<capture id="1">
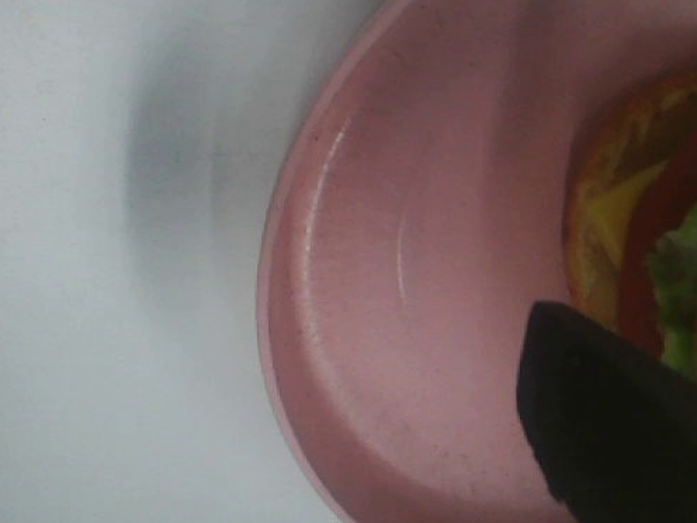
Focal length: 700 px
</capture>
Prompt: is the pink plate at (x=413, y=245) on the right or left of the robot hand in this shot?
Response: right

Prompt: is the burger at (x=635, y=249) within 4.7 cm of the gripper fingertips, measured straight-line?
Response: no

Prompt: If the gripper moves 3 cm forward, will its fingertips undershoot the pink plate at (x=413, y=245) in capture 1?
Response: yes

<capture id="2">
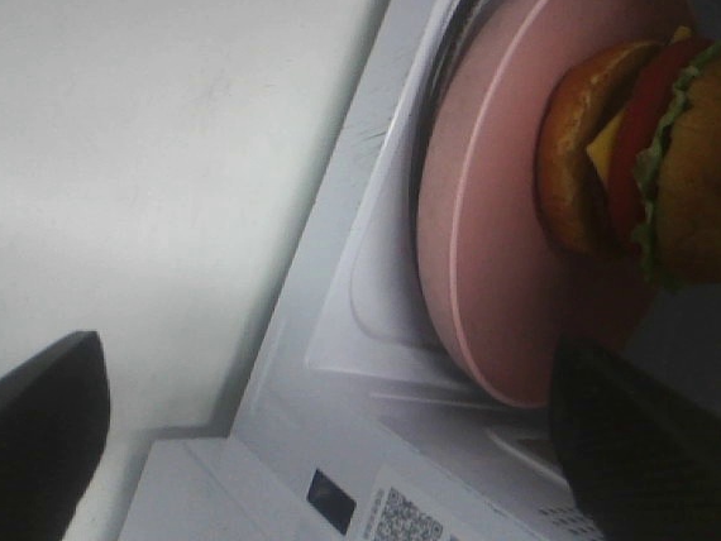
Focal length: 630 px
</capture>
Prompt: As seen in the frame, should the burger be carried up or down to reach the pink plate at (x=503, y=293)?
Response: down

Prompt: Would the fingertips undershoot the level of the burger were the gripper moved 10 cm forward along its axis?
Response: yes

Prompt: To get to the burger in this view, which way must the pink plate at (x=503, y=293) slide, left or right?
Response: right

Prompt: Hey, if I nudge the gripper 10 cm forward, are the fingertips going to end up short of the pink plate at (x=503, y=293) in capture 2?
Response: yes

